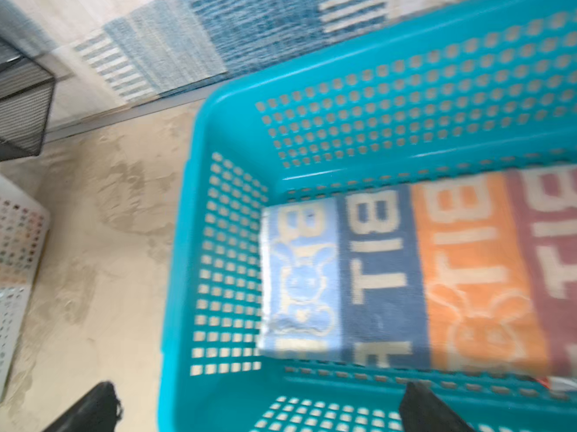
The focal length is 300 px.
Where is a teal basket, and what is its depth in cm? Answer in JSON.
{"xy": [536, 74], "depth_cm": 20.6}
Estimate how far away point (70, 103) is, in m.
0.522
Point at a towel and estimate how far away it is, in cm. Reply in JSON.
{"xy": [510, 270], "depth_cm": 19.6}
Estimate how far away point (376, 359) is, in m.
0.216
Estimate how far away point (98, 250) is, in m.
0.415
